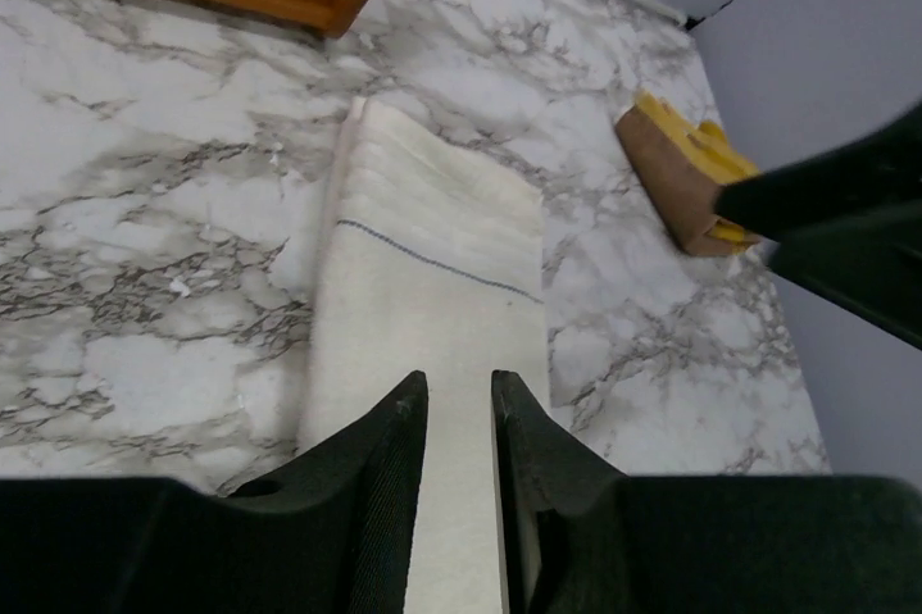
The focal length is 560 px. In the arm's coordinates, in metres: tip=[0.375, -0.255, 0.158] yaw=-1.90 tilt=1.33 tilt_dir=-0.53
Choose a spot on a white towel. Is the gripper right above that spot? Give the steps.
White towel: pixel (430, 307)
Where the gripper would land: (268, 445)
Offset right in the picture ≈ 0.071 m
Offset up in the picture ≈ 0.079 m
Picture right, in the arm's axes = (cos(yaw), sin(yaw)) = (cos(-1.90), sin(-1.90)) = (-0.323, -0.946)
Picture up, in the arm's axes = (-sin(yaw), cos(yaw)) = (0.946, -0.323)
Move = offset right × picture right + offset up × picture up = 0.071 × (-0.323, -0.946) + 0.079 × (0.946, -0.323) = (0.052, -0.093) m
Target = tip + move = (0.375, -0.255) + (0.052, -0.093) = (0.427, -0.348) m
Length of the move = √(0.052² + (-0.093)²) = 0.107 m
Lined up (within 0.02 m)? 0.107 ≥ 0.02, so no
